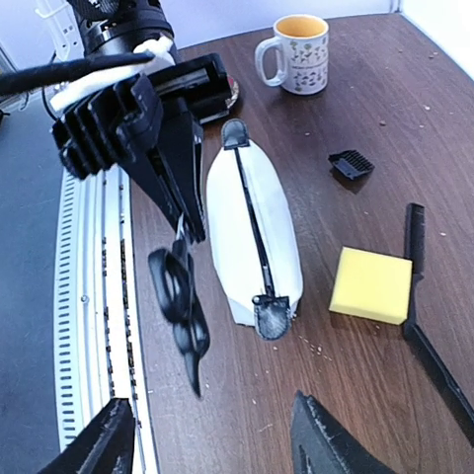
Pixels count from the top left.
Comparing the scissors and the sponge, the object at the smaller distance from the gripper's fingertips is the scissors.
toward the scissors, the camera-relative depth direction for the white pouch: closer
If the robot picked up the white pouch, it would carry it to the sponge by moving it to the right in the frame.
